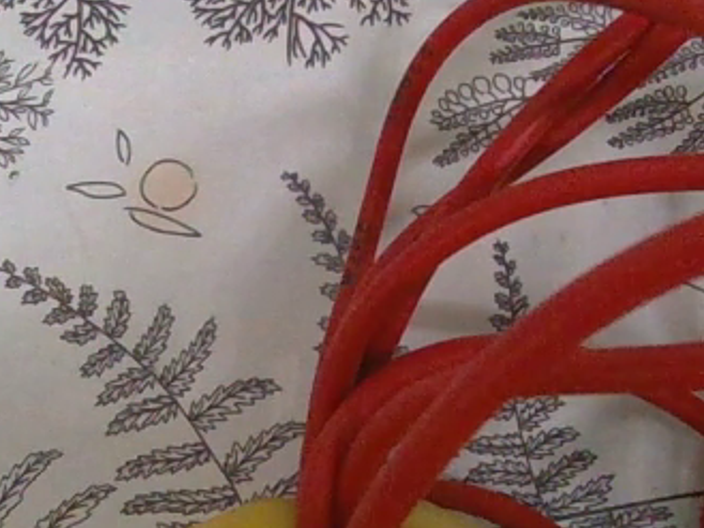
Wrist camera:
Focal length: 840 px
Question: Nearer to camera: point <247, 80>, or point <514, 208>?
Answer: Point <514, 208> is closer.

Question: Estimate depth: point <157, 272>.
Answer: Somewhere near 11 cm.

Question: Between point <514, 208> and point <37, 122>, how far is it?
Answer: Around 7 cm, point to point.

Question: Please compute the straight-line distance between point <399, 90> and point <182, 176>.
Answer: roughly 3 cm

